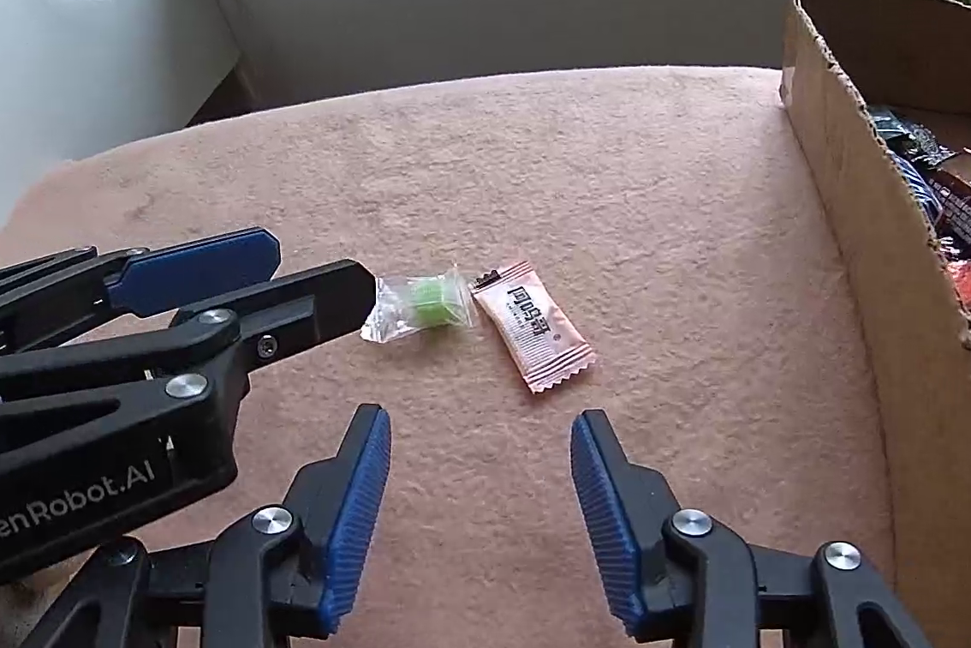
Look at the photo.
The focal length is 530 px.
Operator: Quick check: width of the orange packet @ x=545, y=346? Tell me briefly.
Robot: Around 2.0cm, I'd say.
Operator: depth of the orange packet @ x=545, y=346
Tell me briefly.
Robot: Roughly 15.9cm from the viewpoint.
